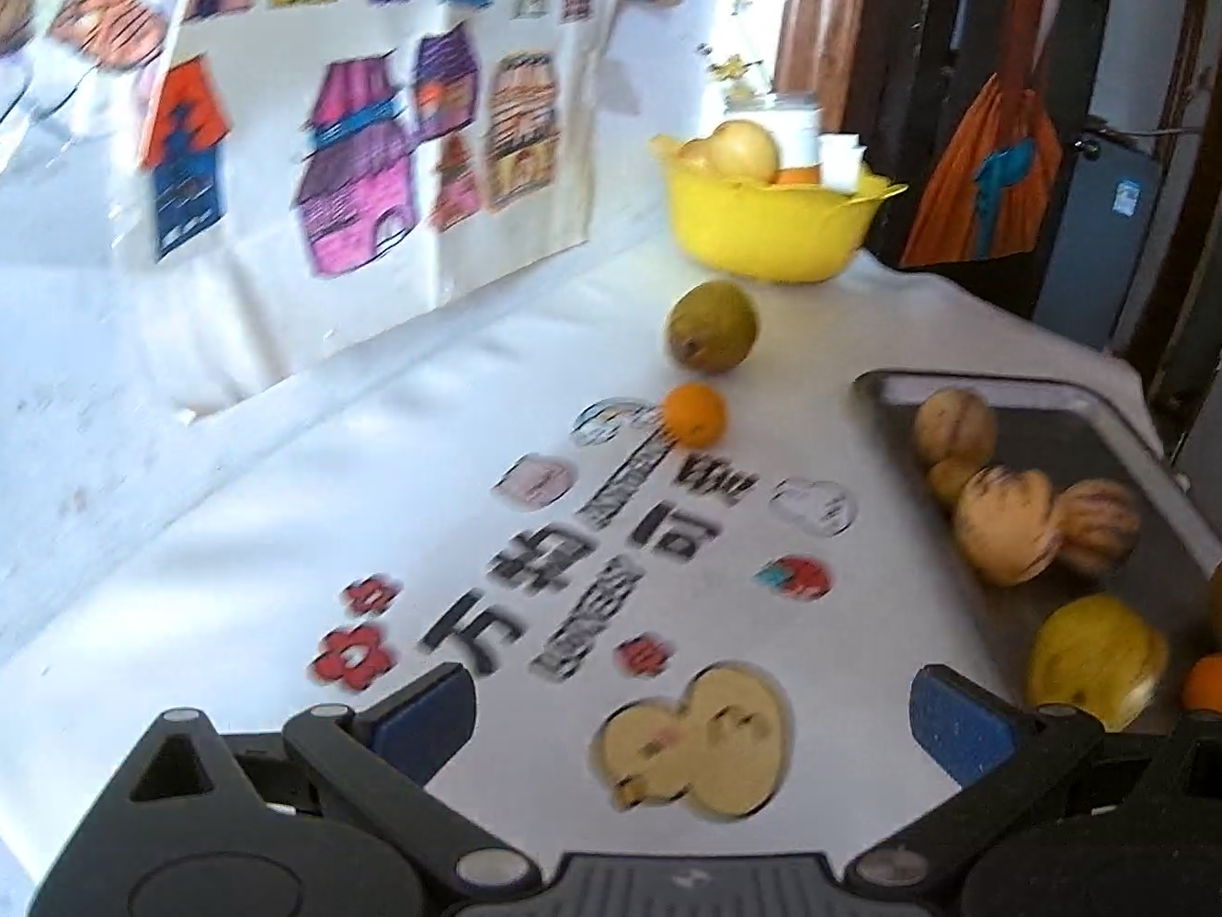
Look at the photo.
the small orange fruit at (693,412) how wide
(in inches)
Approximately 1.3 inches.
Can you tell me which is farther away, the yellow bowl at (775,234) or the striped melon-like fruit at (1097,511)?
The yellow bowl.
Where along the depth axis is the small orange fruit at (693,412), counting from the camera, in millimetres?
Approximately 332 millimetres.
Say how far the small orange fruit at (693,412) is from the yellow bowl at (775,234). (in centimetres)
Approximately 24.2 centimetres.
